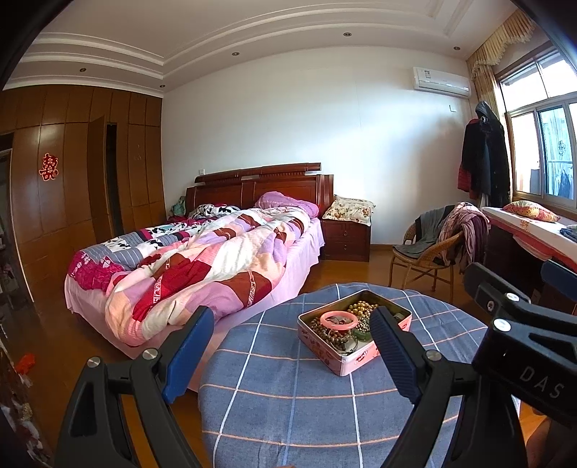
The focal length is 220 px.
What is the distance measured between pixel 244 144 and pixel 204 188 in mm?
828

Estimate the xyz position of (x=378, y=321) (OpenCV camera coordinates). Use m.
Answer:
(0.047, 0.039, 0.109)

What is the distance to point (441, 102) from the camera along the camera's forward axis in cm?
185.6

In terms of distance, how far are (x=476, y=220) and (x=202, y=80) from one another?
3.901 meters

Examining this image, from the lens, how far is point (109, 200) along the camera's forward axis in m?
2.204

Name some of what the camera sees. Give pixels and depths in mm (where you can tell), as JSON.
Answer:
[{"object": "blue checked cloth", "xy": [288, 396], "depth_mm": 293}, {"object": "pink tin box", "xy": [355, 360], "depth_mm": 325}, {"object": "patchwork quilt", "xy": [216, 259], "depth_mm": 1001}, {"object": "pink bangle", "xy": [340, 320]}]

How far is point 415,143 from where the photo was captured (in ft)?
7.051

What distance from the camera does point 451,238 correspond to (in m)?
1.017

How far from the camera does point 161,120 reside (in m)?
2.940

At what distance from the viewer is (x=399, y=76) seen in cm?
191.1

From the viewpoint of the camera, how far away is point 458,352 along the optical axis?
0.305 m

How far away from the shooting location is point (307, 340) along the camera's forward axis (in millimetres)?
404

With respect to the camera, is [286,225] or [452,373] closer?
[452,373]

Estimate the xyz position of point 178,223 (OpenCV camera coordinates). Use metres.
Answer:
(-1.194, -0.263, 2.137)

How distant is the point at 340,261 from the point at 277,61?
9.308 ft

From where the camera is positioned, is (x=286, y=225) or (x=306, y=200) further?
(x=306, y=200)

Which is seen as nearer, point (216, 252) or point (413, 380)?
point (413, 380)

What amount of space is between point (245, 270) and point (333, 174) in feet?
6.583
